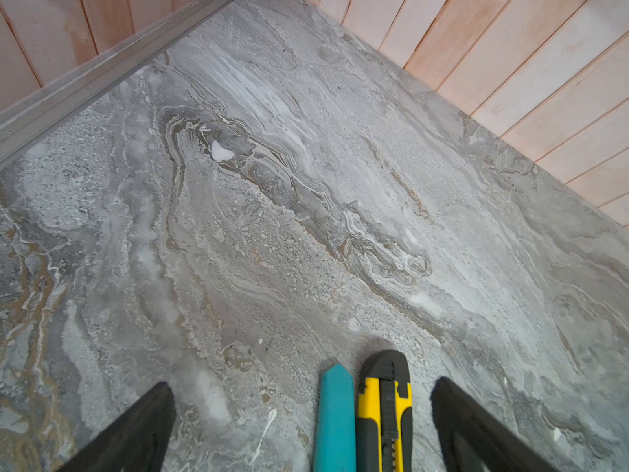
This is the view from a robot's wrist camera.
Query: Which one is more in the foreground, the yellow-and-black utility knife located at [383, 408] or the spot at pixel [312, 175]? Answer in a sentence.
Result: Of the spot at pixel [312, 175] and the yellow-and-black utility knife located at [383, 408], the one nearer the lens is the yellow-and-black utility knife located at [383, 408].
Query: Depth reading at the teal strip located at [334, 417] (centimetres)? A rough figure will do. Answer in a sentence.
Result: The range from the camera to the teal strip located at [334, 417] is 18 cm.
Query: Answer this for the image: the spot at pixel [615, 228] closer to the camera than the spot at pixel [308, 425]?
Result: no
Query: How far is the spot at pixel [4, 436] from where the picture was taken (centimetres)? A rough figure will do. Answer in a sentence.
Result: From where the picture was taken, the spot at pixel [4, 436] is about 12 cm away.
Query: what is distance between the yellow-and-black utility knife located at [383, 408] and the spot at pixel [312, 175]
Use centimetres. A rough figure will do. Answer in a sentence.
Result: As the crow flies, the yellow-and-black utility knife located at [383, 408] to the spot at pixel [312, 175] is 19 cm.
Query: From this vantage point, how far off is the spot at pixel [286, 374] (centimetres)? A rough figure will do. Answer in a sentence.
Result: Along the camera's viewing axis, the spot at pixel [286, 374] is 18 cm out.
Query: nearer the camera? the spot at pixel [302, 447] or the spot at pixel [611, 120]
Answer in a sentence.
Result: For the spot at pixel [302, 447] versus the spot at pixel [611, 120], closer to the camera is the spot at pixel [302, 447].
